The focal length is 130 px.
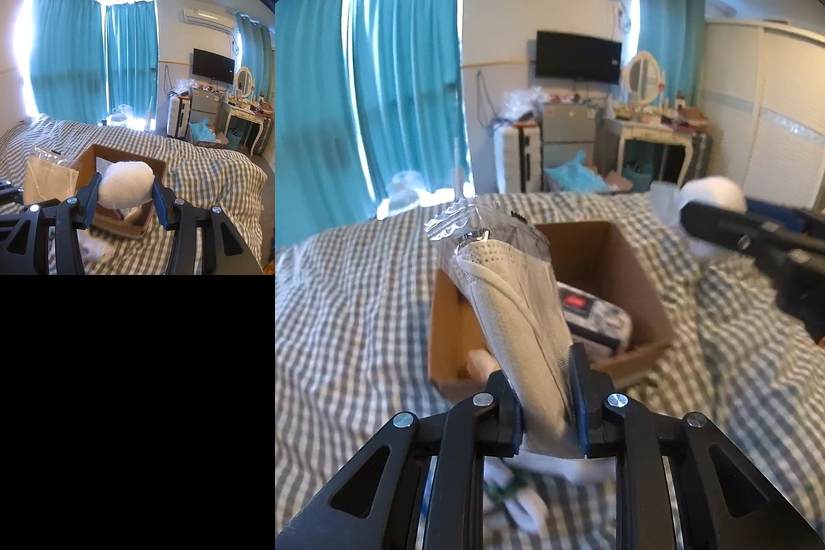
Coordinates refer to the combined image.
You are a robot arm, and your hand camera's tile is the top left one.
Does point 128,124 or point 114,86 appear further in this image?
point 114,86

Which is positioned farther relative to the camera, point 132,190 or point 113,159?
point 113,159

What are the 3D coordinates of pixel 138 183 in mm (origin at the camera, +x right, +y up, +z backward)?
(1, -36, -99)

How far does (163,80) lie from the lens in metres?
1.924

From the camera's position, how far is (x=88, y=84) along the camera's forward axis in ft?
5.539

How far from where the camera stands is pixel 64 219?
0.051 meters

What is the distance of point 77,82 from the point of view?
4.705 ft

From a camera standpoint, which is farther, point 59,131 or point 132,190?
point 59,131

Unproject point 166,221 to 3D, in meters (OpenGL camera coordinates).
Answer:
(0.018, -0.048, -0.063)

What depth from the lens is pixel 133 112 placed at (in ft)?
7.584

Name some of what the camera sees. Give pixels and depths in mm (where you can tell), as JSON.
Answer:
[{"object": "white fluffy ball", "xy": [126, 183], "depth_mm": 98}, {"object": "suitcase", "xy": [177, 116], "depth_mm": 1735}, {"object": "dressing table", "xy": [247, 114]}, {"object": "small fridge", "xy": [204, 105], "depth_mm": 1595}, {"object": "box", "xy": [109, 151], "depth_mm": 355}]

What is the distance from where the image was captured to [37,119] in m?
0.726

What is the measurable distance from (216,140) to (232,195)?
1246mm

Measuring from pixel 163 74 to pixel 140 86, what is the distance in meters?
0.465

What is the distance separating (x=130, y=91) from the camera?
2184 millimetres

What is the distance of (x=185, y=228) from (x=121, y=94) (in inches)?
92.53

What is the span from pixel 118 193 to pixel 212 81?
2172 mm

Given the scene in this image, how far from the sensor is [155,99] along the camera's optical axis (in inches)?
85.65
